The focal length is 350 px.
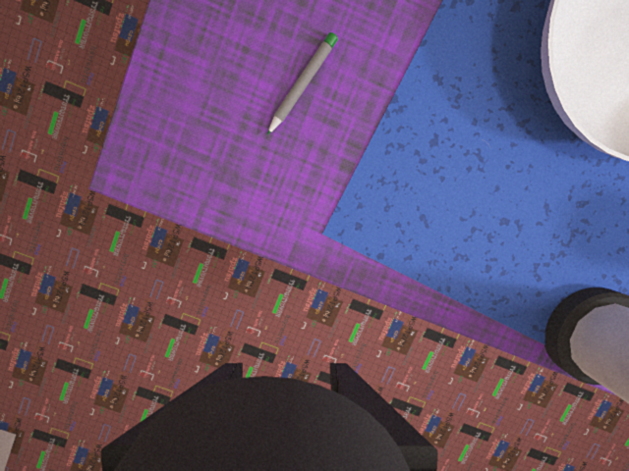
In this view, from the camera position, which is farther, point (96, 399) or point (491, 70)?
point (96, 399)

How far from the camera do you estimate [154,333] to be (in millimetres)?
1065

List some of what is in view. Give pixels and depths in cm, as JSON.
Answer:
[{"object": "pen", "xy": [304, 80], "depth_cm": 28.8}]

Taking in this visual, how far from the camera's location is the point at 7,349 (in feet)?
3.467

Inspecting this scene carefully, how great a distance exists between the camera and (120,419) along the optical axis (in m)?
1.104

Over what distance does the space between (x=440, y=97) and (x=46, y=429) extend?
143.4 centimetres

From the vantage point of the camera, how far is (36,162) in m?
0.977

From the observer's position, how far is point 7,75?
3.084 feet

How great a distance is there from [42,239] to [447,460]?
1.433 metres

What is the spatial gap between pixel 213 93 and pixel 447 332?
3.390ft

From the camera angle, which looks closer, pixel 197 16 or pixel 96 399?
pixel 197 16

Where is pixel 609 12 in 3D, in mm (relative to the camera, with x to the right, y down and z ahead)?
(243, -184, 290)

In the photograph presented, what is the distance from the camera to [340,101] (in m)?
0.300

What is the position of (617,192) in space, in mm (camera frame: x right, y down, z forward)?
(274, -39, 318)

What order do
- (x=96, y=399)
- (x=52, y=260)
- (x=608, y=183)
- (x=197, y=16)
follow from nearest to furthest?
(x=197, y=16)
(x=608, y=183)
(x=52, y=260)
(x=96, y=399)

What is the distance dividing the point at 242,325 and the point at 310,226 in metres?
0.834

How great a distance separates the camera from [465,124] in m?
0.304

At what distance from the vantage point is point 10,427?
1.096 metres
